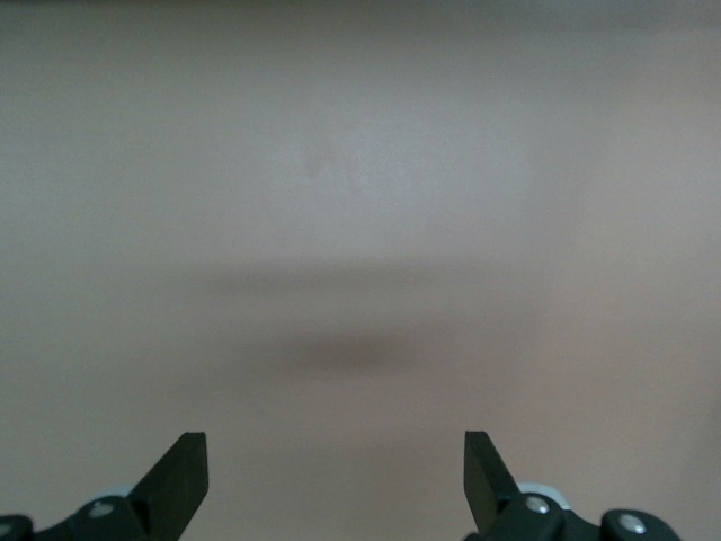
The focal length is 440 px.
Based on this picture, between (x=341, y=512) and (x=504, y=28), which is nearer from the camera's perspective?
(x=504, y=28)

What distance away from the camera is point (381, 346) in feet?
1.655

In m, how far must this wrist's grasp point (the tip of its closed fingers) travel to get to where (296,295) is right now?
0.330

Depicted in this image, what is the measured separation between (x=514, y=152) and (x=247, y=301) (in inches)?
12.89

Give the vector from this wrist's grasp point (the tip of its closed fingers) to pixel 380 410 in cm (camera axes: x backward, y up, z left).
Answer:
(-35.8, -10.0, -3.0)

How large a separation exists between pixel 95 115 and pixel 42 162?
7.4cm

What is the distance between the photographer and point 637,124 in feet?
1.462

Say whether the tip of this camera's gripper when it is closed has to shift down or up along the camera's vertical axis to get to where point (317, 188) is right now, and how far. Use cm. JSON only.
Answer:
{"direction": "up", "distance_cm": 15.3}

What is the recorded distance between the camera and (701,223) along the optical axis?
0.474m

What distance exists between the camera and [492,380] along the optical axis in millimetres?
516

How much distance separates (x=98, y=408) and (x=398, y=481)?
1.212ft

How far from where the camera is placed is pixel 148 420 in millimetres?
512

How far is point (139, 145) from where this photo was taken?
43.8 centimetres

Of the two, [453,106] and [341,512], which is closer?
[453,106]

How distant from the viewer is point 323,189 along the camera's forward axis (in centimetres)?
45.9

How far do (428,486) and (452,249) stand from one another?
0.299m

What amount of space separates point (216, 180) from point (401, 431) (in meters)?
0.356

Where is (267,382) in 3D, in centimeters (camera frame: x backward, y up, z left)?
(-50.8, -12.5, 11.2)

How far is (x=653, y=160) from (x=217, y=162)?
1.492 ft

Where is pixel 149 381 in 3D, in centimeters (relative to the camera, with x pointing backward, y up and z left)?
(-50.2, -12.3, 24.8)

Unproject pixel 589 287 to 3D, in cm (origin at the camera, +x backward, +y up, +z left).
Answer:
(-49.1, -1.4, -25.5)

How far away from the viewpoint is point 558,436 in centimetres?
53.2

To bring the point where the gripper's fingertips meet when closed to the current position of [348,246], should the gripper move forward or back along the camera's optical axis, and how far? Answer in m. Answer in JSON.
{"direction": "forward", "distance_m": 0.310}

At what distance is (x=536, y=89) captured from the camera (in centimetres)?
44.0
